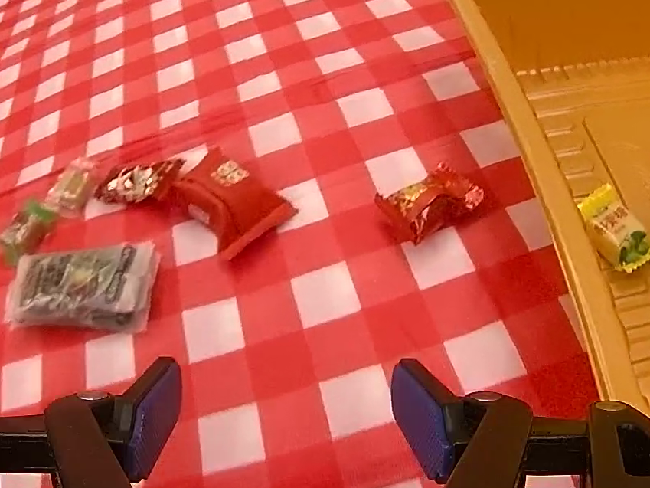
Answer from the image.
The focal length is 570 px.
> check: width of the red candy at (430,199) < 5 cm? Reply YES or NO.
YES.
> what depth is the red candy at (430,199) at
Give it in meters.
Roughly 0.256 m.
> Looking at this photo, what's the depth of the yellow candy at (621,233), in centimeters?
I'd say 22.4 cm.
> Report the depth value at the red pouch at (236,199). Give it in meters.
About 0.283 m from the camera.
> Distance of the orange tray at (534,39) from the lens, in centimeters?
The camera is 30.2 cm from the orange tray at (534,39).
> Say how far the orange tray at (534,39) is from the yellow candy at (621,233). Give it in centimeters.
It's about 13.8 cm.
